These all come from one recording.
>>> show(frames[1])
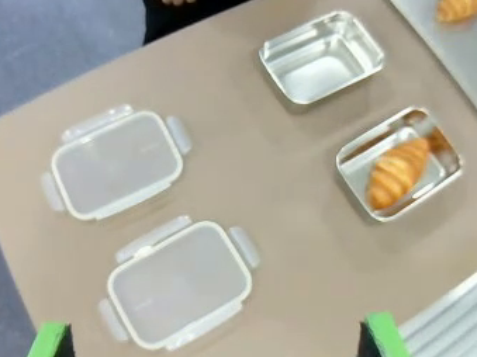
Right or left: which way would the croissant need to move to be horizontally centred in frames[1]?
left
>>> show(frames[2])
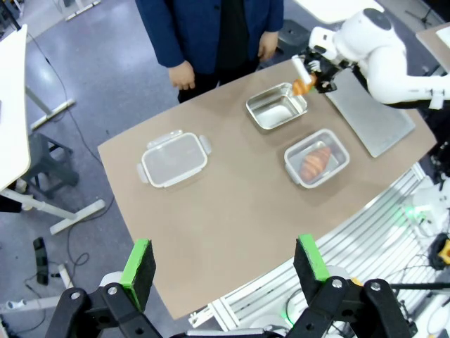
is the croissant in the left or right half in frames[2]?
right
